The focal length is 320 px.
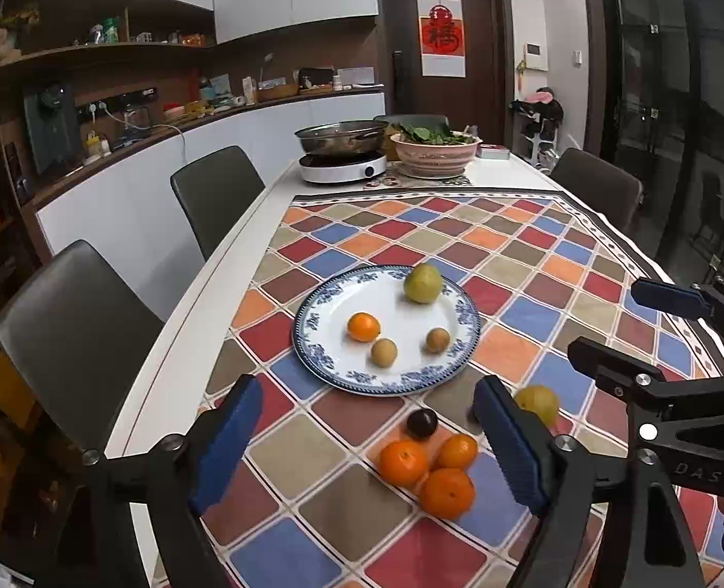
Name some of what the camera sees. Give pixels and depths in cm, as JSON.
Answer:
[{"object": "table", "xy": [185, 305], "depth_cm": 44.6}, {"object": "plate", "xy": [468, 352], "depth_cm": 31.4}]

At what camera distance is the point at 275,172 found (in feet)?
6.306

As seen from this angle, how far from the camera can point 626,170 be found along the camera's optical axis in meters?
1.276

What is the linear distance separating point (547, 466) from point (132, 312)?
33.76 inches

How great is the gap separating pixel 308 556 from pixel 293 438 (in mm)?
113

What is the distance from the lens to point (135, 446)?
9.91 inches

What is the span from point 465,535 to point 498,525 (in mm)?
27

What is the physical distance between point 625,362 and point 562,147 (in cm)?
227.3

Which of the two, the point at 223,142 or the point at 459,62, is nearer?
the point at 223,142

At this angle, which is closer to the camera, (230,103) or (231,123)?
(231,123)

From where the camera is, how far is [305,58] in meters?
1.686

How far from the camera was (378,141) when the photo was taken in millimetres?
771

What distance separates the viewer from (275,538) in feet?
0.623

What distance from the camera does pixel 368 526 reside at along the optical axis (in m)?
0.197

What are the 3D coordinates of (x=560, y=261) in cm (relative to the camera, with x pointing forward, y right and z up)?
(45.6, 33.0, 5.4)

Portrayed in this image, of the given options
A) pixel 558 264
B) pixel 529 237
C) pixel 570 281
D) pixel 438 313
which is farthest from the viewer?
pixel 529 237

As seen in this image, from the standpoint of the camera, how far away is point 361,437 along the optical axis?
26.4 centimetres

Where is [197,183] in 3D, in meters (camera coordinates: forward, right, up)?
(0.777, -0.467, 0.311)
